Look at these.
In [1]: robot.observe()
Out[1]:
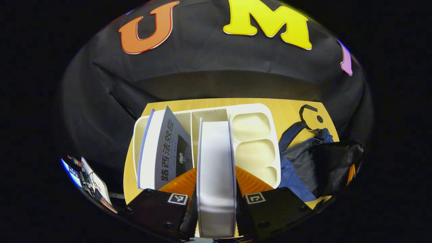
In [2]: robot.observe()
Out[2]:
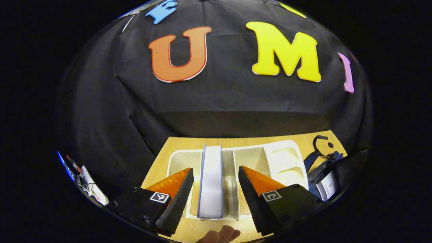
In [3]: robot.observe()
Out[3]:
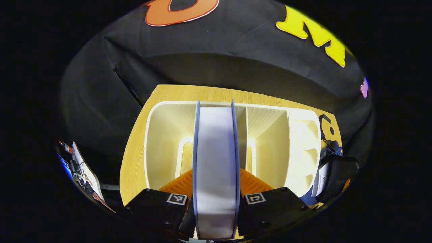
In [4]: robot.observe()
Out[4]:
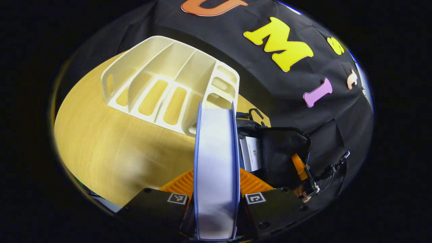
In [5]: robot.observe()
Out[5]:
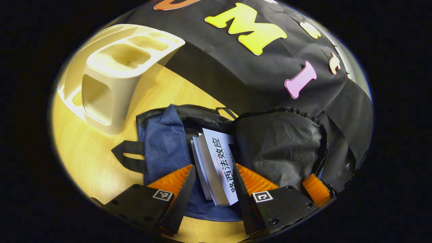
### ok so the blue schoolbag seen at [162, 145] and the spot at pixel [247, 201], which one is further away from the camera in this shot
the blue schoolbag seen at [162, 145]

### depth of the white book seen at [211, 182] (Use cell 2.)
12.8 cm

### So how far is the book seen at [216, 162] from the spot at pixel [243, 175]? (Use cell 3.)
4.3 cm

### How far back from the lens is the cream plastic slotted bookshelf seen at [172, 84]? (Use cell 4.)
35.4 cm

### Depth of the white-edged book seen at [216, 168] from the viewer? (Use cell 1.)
10.7 cm

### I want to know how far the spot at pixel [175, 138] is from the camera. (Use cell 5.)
20.6 cm

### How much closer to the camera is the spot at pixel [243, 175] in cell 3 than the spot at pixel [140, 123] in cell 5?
7.0 cm

